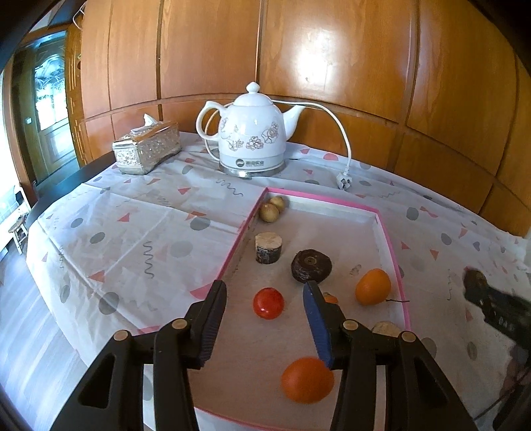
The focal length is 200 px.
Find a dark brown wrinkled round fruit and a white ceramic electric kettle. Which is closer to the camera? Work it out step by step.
Dark brown wrinkled round fruit: at (311, 265), depth: about 20.3 cm
White ceramic electric kettle: at (252, 133), depth: about 35.3 cm
Depths: 20.3 < 35.3
Answer: dark brown wrinkled round fruit
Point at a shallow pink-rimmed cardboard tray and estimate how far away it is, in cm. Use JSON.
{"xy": [365, 238], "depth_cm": 27.2}
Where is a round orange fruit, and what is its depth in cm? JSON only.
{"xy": [307, 379], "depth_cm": 11.0}
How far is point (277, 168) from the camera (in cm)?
42.7
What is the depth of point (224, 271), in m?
0.194
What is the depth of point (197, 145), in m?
0.544
